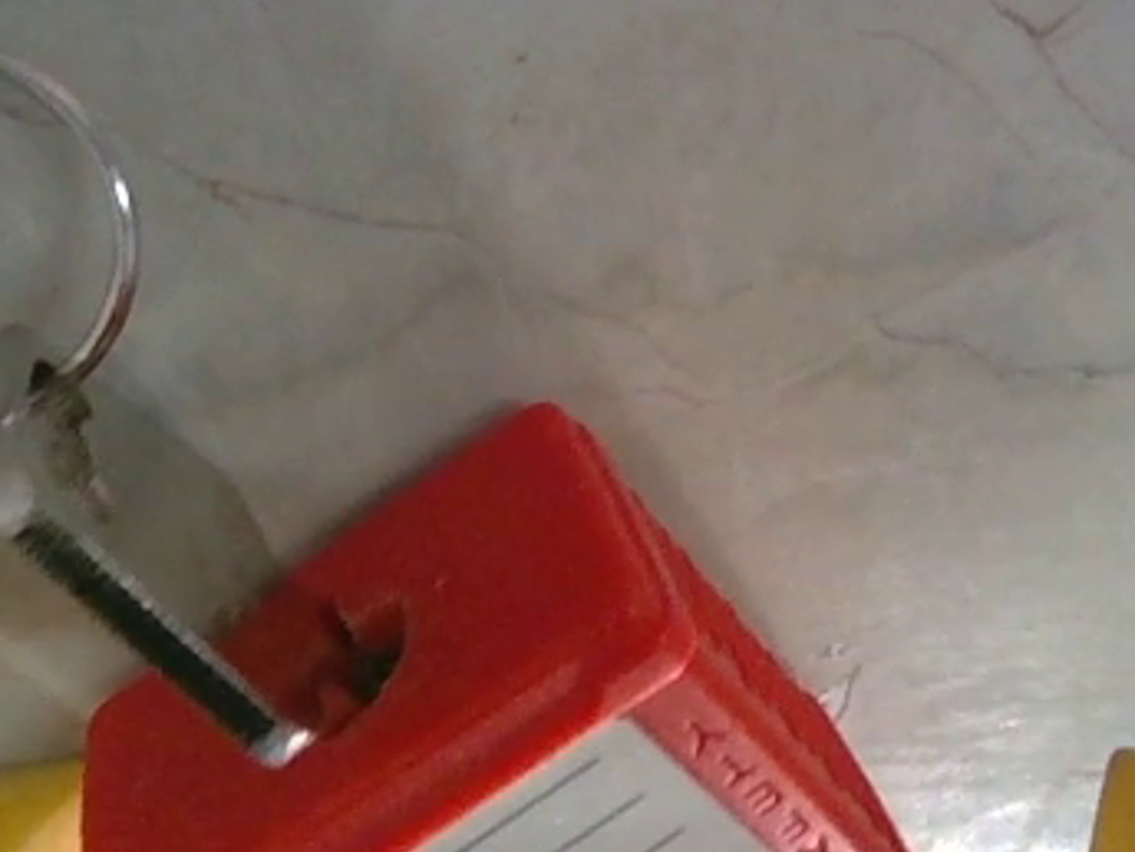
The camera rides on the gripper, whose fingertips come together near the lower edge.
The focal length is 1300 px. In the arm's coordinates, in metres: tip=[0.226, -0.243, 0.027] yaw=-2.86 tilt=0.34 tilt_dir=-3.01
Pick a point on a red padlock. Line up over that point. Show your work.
Red padlock: at (575, 843)
Where the gripper would land: (622, 818)
Gap right in the picture ≈ -0.007 m
Gap up in the picture ≈ 0.012 m
Picture right, in the arm's axes = (cos(yaw), sin(yaw)) = (cos(-2.86), sin(-2.86)) = (-0.961, -0.278)
Picture up, in the arm's axes = (-sin(yaw), cos(yaw)) = (0.278, -0.961)
Move = gap right × picture right + gap up × picture up = -0.007 × (-0.961, -0.278) + 0.012 × (0.278, -0.961) = (0.010, -0.010) m
Goal = tip + move = (0.226, -0.243) + (0.010, -0.010) = (0.236, -0.253) m
Distance to move = √(0.010² + (-0.010)²) = 0.014 m
Lined up before moving (within 0.02 m)? 0.014 < 0.02, so yes
